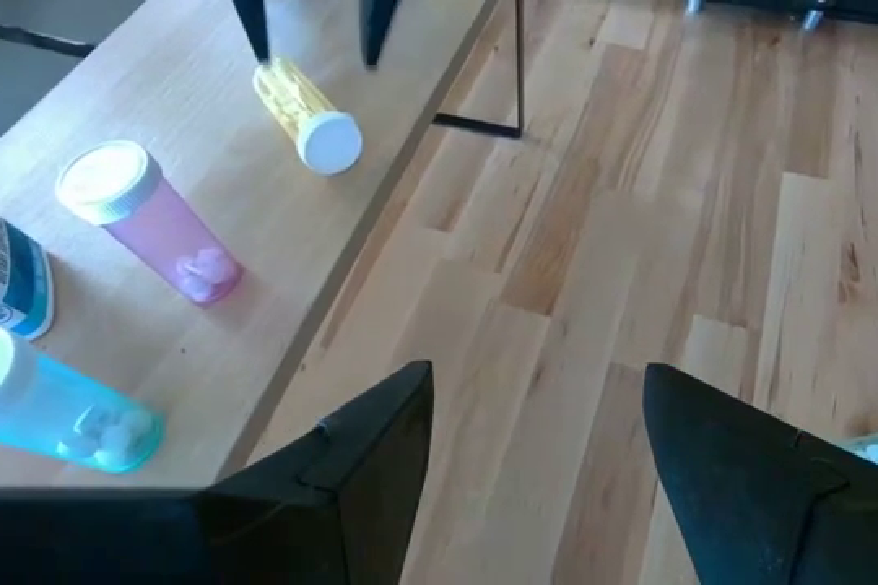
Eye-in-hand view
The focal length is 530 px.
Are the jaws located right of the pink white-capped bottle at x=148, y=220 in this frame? Yes.
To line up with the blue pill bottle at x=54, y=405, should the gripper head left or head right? Left.
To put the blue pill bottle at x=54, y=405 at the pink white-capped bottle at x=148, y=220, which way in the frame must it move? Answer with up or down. Up.
